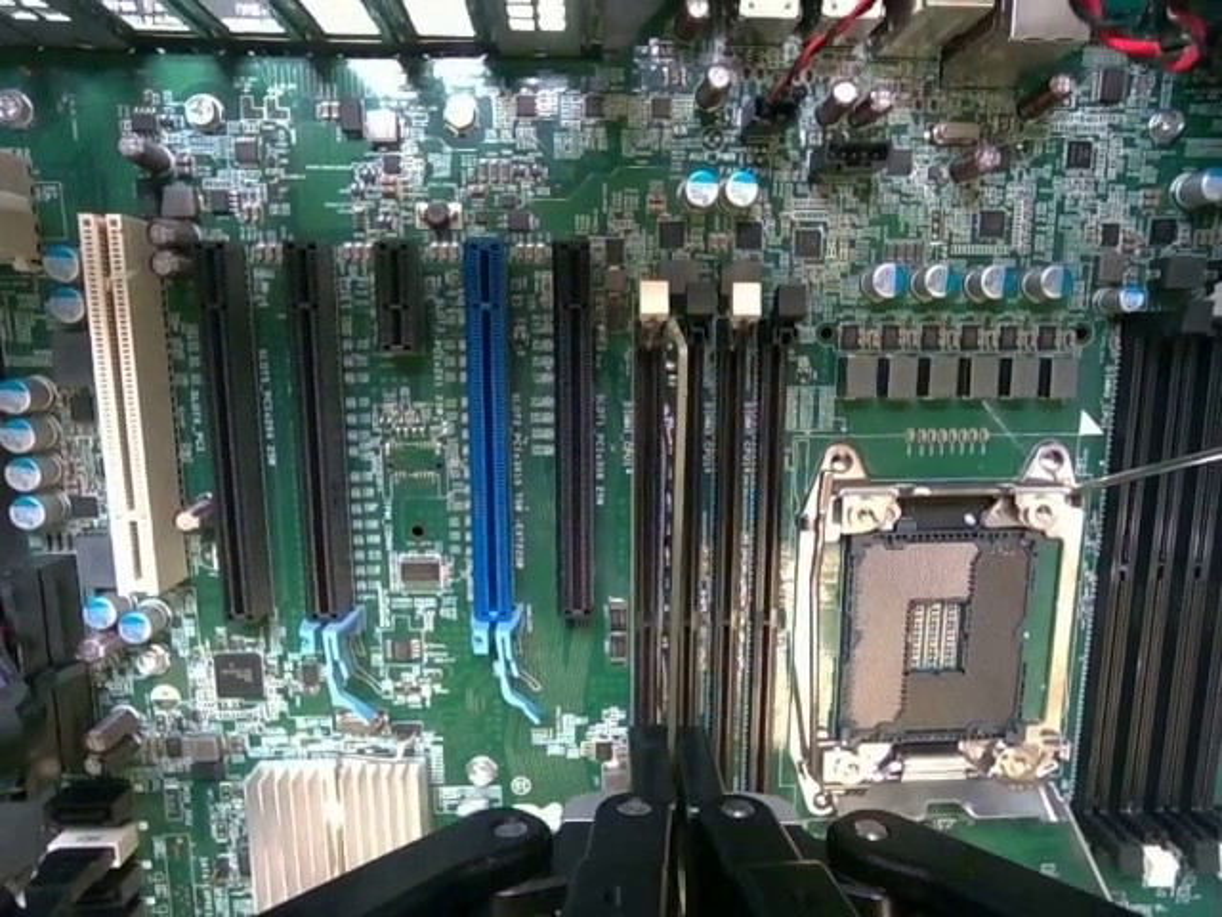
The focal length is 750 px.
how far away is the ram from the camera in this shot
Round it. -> about 19 cm
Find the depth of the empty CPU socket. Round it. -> about 20 cm
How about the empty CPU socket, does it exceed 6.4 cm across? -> nope
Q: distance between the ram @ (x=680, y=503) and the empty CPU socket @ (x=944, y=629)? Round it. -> about 8 cm
